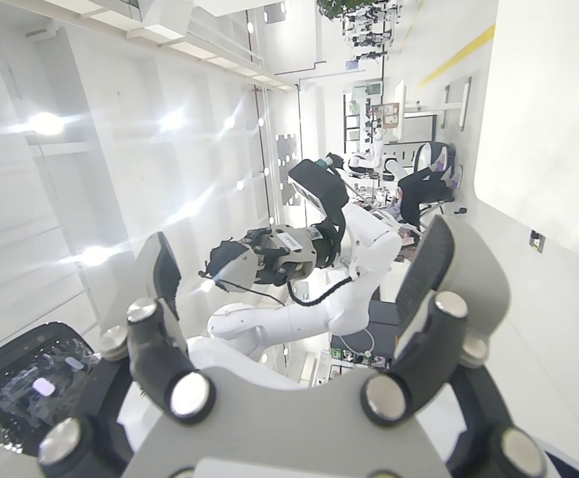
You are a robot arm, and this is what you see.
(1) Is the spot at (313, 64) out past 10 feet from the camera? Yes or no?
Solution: yes
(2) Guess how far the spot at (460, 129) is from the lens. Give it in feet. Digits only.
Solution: 8.2
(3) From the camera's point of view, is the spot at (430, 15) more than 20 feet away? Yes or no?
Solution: no
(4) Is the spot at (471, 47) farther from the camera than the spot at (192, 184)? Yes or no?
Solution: no
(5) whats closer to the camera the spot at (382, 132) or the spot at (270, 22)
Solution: spot at (382, 132)
